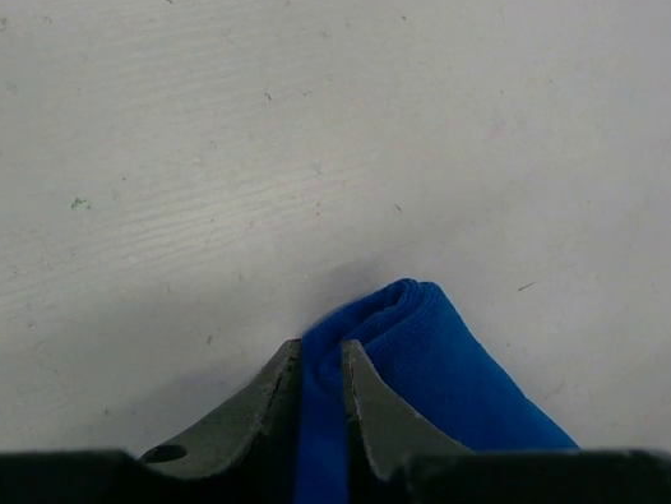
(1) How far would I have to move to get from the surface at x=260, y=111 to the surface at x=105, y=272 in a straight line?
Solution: 8.9 centimetres
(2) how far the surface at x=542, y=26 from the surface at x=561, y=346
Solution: 17.5 centimetres
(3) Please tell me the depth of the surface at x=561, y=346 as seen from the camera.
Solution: 25.9 centimetres
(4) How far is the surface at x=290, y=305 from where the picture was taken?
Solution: 21.0 centimetres
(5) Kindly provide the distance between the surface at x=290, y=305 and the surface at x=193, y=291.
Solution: 4.0 centimetres
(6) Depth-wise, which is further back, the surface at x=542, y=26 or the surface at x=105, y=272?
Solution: the surface at x=542, y=26
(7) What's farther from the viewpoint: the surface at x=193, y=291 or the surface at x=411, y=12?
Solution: the surface at x=411, y=12
